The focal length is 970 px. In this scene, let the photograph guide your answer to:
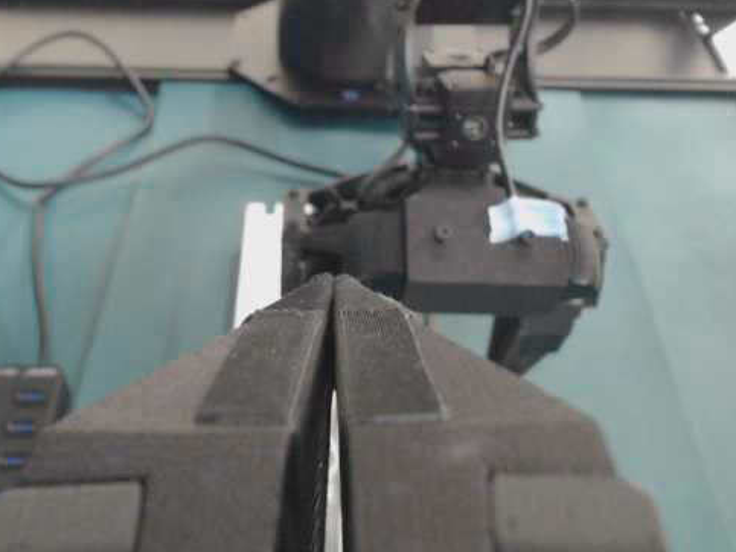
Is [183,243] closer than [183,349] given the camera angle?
No

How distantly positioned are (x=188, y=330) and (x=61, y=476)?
1.635ft

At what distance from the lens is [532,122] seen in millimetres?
403

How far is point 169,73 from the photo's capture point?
766 mm

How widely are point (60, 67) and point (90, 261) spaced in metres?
0.233

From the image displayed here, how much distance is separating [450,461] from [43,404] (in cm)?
46.0

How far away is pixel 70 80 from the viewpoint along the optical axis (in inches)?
30.11

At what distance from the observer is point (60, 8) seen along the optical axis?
861 mm

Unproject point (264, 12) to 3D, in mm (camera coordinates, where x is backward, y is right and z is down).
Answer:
(-826, -89, -225)

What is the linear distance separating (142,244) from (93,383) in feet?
0.396

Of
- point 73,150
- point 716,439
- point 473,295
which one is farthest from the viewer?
point 73,150

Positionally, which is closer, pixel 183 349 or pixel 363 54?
pixel 183 349

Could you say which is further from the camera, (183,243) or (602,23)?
(602,23)

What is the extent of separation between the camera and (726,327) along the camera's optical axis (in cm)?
58.9

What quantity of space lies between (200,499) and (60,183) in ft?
2.073

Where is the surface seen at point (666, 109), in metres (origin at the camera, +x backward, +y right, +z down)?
(-0.774, 0.238, -0.133)

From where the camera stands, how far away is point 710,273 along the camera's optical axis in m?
0.627

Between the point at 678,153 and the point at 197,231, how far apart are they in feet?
1.189

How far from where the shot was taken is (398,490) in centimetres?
7.4

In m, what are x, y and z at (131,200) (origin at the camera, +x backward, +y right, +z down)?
(-0.662, -0.162, -0.052)

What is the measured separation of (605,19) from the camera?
87.1 centimetres

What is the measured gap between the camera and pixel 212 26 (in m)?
0.845

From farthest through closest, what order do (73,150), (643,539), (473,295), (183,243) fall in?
(73,150) > (183,243) > (473,295) > (643,539)
